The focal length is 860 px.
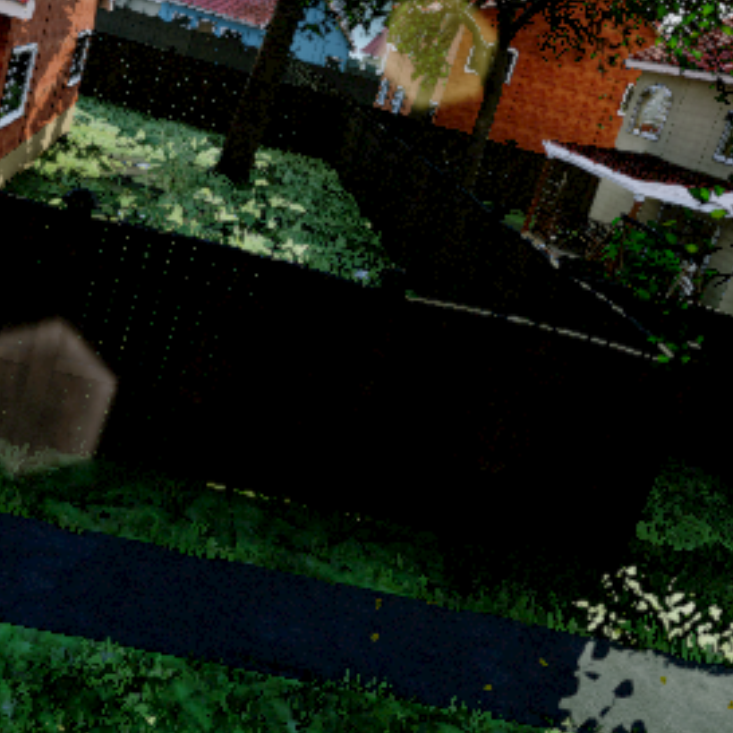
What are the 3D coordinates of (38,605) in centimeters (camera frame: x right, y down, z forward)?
(-250, 173, 669)

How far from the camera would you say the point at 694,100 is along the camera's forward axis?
2504 cm

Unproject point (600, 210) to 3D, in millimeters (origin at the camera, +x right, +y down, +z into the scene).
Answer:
(7606, -5429, 29139)

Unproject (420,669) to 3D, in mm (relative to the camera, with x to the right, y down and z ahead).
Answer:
(363, 2328, 7651)

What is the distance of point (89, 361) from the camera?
319 inches

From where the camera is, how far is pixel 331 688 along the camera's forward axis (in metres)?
7.06

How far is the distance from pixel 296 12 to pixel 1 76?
34.9 feet

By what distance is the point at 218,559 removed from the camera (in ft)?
26.1

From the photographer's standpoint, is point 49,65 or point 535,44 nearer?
point 49,65

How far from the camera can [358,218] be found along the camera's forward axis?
22.6 meters

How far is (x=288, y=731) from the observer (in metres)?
6.60

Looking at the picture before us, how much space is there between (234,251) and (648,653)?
17.6 ft

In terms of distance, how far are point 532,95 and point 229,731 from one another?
1323 inches

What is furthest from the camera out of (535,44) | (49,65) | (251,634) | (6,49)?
(535,44)

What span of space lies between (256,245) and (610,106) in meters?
24.6

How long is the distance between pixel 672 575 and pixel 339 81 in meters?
46.4

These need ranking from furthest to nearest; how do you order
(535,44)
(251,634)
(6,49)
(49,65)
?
(535,44), (49,65), (6,49), (251,634)

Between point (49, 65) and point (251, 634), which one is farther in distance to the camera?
point (49, 65)

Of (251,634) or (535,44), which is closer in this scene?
(251,634)

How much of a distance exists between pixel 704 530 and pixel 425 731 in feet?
18.6

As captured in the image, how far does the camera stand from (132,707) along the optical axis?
611 cm

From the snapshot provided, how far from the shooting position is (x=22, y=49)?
13.4 m

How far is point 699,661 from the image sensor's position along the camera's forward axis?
9221 millimetres
